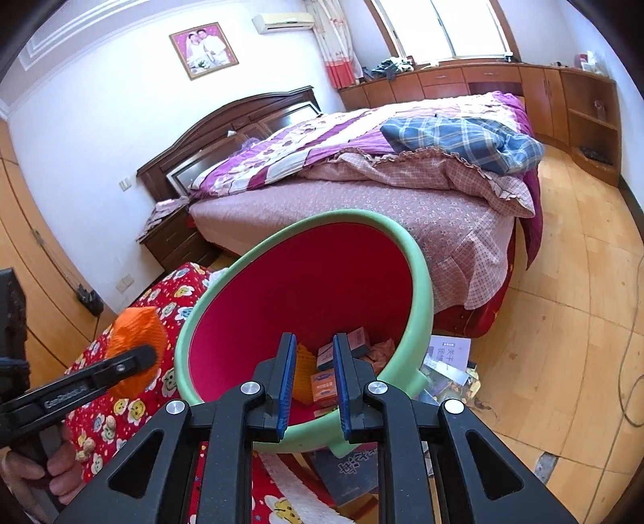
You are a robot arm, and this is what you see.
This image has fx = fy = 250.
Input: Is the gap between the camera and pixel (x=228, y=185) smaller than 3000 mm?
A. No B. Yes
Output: B. Yes
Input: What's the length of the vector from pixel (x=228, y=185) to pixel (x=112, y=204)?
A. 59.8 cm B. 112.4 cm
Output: B. 112.4 cm
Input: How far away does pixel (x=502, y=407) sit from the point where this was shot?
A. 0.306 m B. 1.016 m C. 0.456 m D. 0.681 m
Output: C. 0.456 m
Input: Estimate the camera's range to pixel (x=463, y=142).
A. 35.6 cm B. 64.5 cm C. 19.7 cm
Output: A. 35.6 cm
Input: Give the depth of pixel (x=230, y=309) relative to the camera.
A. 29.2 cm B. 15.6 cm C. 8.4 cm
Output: A. 29.2 cm
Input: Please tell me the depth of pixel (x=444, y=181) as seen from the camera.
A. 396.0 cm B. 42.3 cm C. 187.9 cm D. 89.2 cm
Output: B. 42.3 cm
